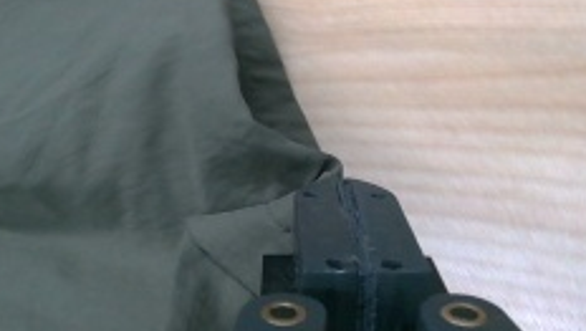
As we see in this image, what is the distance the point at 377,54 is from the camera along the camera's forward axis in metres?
0.18

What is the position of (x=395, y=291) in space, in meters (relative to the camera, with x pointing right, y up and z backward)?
(0.015, -0.018, -0.080)

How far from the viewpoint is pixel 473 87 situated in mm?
166

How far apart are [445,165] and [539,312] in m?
0.05

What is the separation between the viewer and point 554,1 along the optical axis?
0.569 feet

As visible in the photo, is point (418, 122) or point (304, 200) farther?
point (418, 122)

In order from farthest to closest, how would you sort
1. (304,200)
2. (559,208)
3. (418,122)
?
(418,122) > (559,208) > (304,200)

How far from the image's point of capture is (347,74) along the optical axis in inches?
7.04

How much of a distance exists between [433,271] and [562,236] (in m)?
0.07

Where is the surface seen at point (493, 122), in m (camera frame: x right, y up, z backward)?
(0.058, 0.012, -0.158)

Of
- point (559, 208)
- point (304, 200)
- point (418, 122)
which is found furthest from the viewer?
point (418, 122)

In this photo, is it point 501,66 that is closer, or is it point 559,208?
point 559,208

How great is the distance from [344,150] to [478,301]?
95mm

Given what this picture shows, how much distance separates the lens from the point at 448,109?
16.4 centimetres

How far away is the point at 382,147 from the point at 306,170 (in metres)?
0.02

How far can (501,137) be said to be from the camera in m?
0.15

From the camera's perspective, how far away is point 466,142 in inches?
6.18

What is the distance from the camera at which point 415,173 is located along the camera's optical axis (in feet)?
0.51

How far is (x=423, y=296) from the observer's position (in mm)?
80

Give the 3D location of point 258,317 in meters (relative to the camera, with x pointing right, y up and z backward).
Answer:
(-0.004, -0.020, -0.071)

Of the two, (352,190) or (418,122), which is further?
(418,122)

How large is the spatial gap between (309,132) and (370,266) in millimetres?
95

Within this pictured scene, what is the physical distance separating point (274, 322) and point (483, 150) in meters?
0.10
